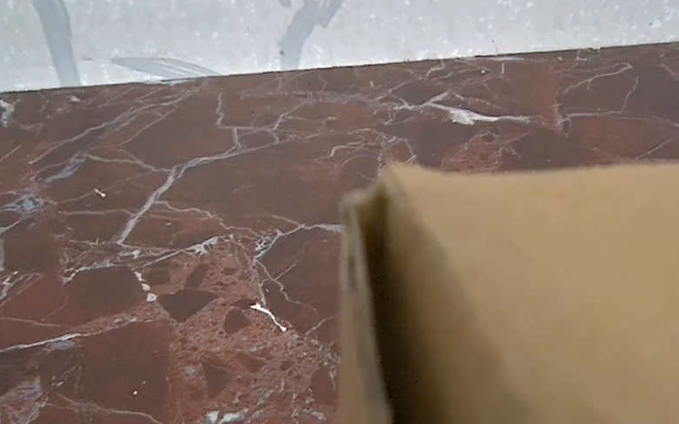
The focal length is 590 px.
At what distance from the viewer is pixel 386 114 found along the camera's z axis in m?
0.486

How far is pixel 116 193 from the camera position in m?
0.416

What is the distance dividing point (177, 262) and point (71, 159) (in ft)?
0.482

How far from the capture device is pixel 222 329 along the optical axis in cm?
31.9

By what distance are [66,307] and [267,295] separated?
0.112 meters

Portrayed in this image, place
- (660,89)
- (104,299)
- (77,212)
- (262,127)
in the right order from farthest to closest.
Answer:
1. (660,89)
2. (262,127)
3. (77,212)
4. (104,299)

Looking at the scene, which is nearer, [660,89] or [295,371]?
[295,371]

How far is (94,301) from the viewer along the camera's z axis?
33.9 centimetres

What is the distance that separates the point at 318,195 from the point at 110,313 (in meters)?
0.151

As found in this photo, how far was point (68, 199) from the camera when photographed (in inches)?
16.18

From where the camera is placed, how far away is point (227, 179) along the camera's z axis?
42.5 cm

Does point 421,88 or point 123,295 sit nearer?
point 123,295

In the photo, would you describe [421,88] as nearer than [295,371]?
No

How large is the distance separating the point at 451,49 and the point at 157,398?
1.438ft

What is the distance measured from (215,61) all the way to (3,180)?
220mm

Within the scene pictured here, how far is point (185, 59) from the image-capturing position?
1.880 ft

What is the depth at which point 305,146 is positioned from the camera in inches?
17.85

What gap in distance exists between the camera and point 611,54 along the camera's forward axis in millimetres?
562

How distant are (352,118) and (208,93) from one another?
0.130 meters

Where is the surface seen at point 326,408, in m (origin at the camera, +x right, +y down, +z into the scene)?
(-0.006, 0.089, 0.278)

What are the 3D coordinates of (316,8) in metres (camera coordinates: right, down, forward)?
(-0.020, -0.175, 0.563)

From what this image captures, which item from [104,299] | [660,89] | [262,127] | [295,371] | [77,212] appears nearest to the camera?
[295,371]

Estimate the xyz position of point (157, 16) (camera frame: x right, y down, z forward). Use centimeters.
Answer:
(-16.2, -16.2, 55.1)
